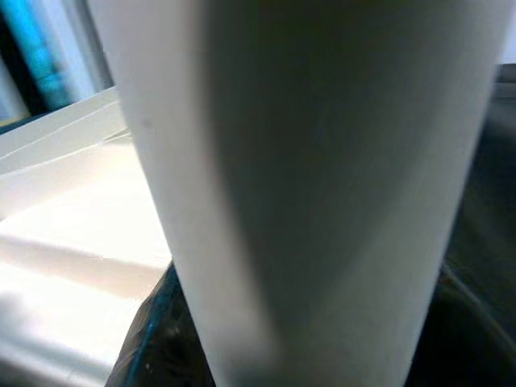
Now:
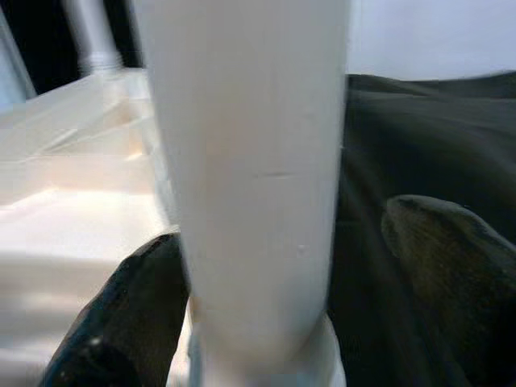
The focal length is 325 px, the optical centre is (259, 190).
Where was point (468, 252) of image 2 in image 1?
on the gripper
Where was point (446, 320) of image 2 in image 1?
on the gripper
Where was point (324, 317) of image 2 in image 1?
on the gripper
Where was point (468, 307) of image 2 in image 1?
on the gripper
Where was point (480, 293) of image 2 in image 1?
on the gripper
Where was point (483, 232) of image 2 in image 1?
on the gripper
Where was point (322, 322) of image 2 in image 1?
on the gripper
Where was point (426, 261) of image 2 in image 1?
on the gripper
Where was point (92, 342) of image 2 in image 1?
on the gripper
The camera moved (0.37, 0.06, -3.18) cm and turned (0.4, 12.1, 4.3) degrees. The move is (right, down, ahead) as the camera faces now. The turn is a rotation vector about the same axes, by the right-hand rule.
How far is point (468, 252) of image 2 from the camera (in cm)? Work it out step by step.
Match in image 1: it moves with the camera, so can't triangulate
Depth ≈ 6.7 cm
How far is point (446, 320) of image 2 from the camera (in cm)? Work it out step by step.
Match in image 1: it moves with the camera, so can't triangulate
Depth ≈ 7.2 cm
